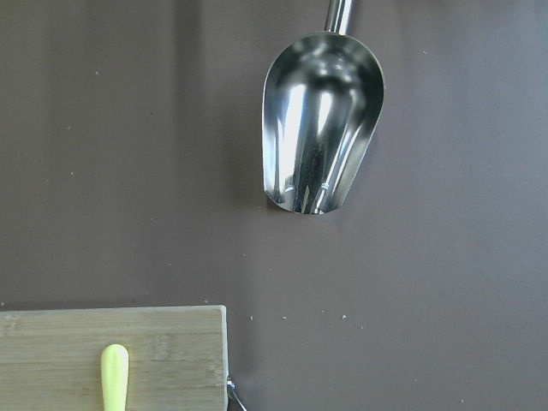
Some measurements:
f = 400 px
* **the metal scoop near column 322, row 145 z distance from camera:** 34 cm
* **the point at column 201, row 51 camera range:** 37 cm
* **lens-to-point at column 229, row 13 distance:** 37 cm
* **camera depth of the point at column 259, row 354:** 35 cm
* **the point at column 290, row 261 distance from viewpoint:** 35 cm
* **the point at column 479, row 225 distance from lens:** 35 cm
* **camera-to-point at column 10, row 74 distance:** 37 cm
